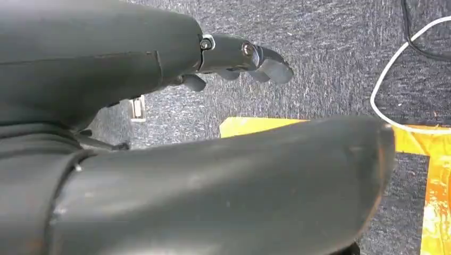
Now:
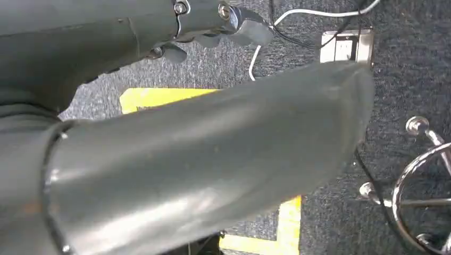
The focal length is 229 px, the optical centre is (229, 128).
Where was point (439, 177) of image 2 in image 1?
out of view
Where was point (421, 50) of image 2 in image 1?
out of view
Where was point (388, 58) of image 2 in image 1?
out of view
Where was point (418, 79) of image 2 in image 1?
out of view
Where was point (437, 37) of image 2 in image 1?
out of view
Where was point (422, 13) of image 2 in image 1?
out of view
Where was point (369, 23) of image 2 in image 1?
out of view
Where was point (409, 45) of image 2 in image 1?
out of view
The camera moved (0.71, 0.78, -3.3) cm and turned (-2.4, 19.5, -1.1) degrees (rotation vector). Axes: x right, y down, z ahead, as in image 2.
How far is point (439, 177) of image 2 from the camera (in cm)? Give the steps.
Same point in image 1: out of view, so can't triangulate
Depth by eye ≈ 26.0 cm
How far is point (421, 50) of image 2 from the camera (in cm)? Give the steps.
Same point in image 1: out of view, so can't triangulate
Depth by eye ≈ 24.1 cm
